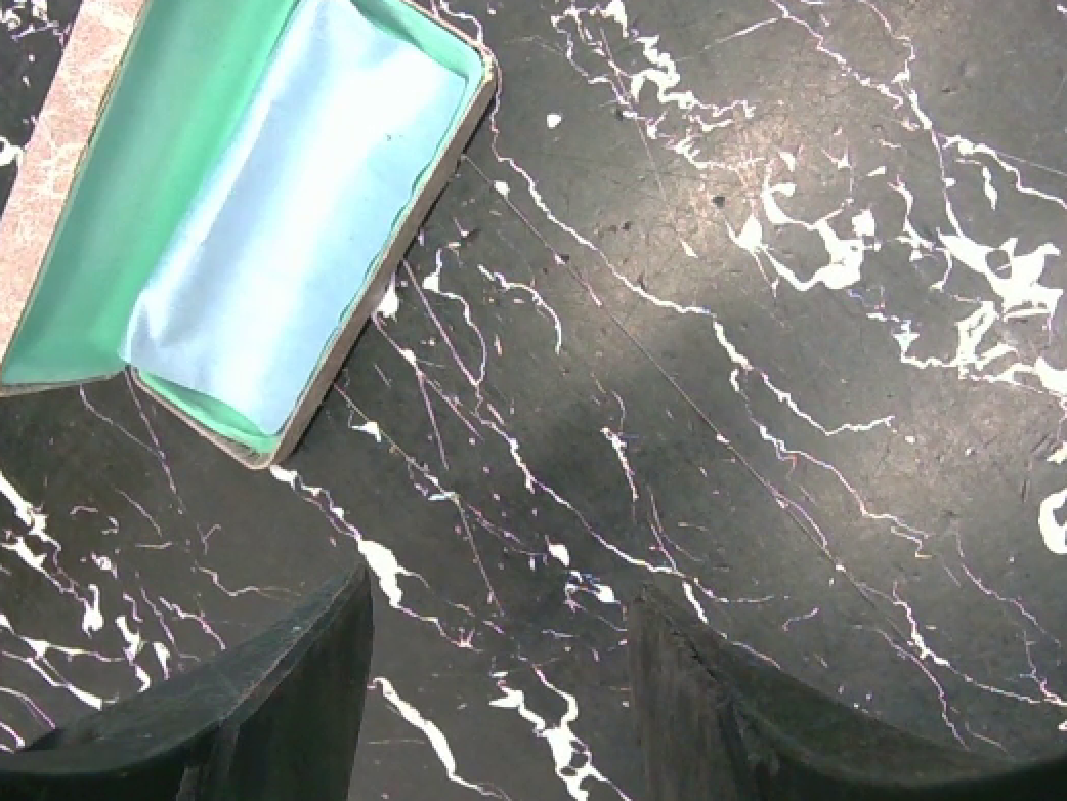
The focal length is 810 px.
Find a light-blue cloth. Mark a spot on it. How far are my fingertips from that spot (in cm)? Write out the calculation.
Where the fingertips would meet: at (489, 592), depth ≈ 14.9 cm
Light-blue cloth: at (283, 234), depth ≈ 27.7 cm
Ahead = object depth - fingertip depth = 27.7 - 14.9 = 12.8 cm
Right of the fingertips ≈ -7.3 cm
Down from the fingertips ≈ -10.7 cm
Straight-line distance = √(ahead² + right² + down²) = √(12.8² + (-7.3)² + (-10.7)²) = 18.2 cm
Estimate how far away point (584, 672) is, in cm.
30.0
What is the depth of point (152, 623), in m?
0.34
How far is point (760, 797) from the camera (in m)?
0.07
